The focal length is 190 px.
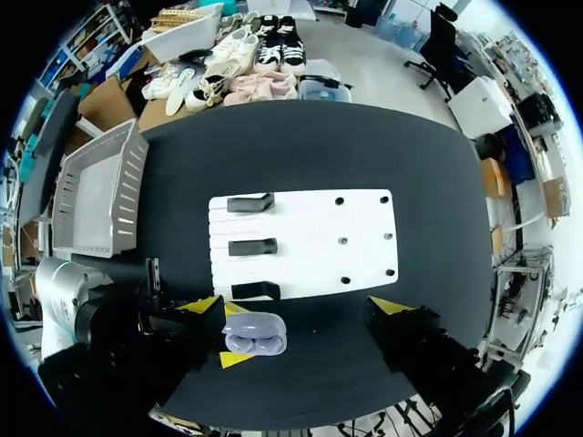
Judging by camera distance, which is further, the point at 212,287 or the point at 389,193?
the point at 389,193

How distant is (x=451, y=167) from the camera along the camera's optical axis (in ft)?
1.081

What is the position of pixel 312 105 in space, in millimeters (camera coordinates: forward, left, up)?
(314, -33, 238)

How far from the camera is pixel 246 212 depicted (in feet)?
0.866

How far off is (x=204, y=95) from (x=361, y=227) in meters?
0.659

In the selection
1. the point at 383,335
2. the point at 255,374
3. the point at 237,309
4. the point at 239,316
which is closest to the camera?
the point at 383,335

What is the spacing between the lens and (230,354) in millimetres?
131

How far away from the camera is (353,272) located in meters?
0.282

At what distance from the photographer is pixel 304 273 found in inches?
10.91

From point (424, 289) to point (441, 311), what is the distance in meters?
0.089

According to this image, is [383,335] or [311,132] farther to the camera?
[311,132]

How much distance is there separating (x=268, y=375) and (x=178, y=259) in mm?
256

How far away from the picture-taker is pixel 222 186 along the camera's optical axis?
0.289 m

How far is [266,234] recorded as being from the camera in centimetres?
27.8

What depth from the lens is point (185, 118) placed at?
297mm

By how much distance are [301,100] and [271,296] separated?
35.0 cm

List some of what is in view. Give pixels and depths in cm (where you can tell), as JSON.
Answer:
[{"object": "case", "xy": [254, 333], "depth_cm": 12.2}, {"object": "basket", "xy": [96, 192]}]

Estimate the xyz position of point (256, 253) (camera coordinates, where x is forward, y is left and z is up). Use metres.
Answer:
(0.253, 0.053, -0.034)
